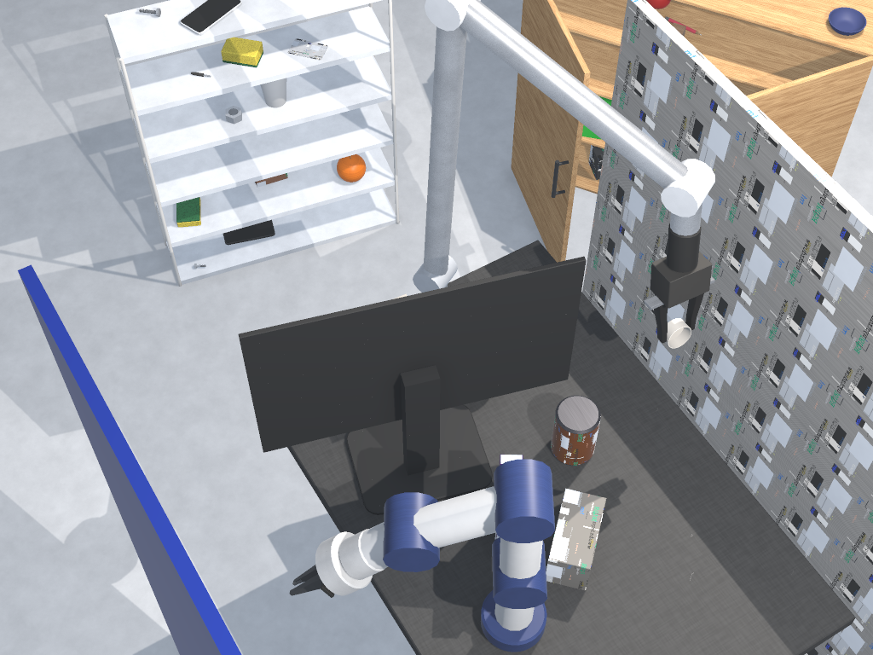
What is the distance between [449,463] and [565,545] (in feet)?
0.867

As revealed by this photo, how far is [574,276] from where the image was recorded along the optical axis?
1.872 meters

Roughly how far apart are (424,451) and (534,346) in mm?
266

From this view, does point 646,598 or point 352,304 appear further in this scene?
point 352,304

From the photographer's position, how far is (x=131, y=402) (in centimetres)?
332.8

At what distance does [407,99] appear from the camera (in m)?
3.968

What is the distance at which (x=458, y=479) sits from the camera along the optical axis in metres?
2.145

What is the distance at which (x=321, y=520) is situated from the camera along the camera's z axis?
10.276ft

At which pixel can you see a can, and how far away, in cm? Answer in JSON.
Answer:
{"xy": [575, 430], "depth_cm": 208.5}

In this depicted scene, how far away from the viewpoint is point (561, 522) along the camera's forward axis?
2.024 m

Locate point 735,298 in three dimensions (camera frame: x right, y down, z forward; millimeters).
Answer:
(507, -50, 2198)

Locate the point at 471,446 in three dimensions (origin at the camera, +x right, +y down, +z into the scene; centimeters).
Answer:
(5.8, 20.0, 218.2)

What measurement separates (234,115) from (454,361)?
1463mm

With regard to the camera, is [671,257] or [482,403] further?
[482,403]

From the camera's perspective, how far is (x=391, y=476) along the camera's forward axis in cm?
214.9

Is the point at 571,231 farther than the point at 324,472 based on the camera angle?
Yes

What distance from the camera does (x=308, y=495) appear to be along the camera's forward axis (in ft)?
10.404

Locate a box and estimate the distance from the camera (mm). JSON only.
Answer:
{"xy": [575, 539], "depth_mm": 2007}

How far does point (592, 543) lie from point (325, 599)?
1167 mm
